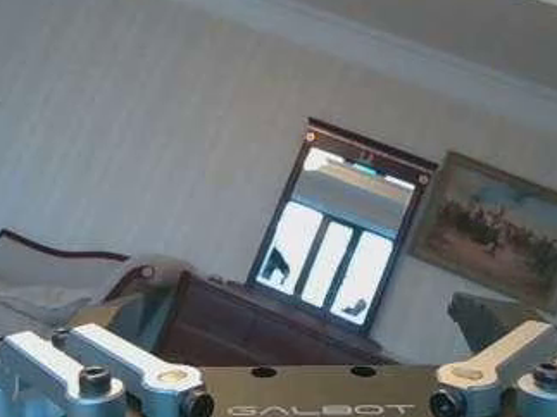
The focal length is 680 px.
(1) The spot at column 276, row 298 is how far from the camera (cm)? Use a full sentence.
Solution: Measured from the camera, the spot at column 276, row 298 is 407 cm away.
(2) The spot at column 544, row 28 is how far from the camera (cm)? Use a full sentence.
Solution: Measured from the camera, the spot at column 544, row 28 is 338 cm away.
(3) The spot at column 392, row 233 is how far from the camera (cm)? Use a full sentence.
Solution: Measured from the camera, the spot at column 392, row 233 is 409 cm away.
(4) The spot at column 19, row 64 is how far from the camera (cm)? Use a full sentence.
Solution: Measured from the camera, the spot at column 19, row 64 is 445 cm away.
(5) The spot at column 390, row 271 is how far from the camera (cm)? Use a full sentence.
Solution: Measured from the camera, the spot at column 390, row 271 is 407 cm away.
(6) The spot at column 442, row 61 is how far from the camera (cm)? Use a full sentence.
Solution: Measured from the camera, the spot at column 442, row 61 is 417 cm away.
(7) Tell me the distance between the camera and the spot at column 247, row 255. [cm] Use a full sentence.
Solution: The distance between the lens and the spot at column 247, row 255 is 416 cm.
